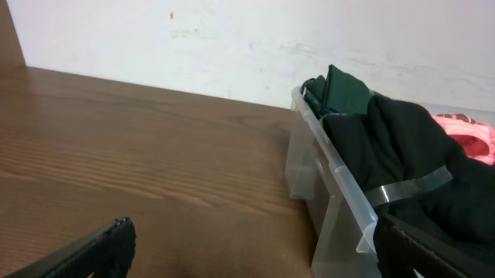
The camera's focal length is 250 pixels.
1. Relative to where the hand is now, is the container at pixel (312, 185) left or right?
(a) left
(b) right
(b)
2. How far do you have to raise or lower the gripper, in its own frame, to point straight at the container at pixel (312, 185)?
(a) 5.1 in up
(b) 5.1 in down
(b)
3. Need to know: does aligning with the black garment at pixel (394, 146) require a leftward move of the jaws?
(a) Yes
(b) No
(b)
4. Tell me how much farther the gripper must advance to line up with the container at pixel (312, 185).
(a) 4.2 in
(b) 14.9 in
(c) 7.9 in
(c)
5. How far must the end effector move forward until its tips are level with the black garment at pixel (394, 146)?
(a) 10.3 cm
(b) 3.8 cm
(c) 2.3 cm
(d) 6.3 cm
(a)
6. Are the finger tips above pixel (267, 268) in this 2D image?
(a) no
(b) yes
(b)
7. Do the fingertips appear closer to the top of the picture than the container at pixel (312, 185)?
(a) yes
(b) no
(b)
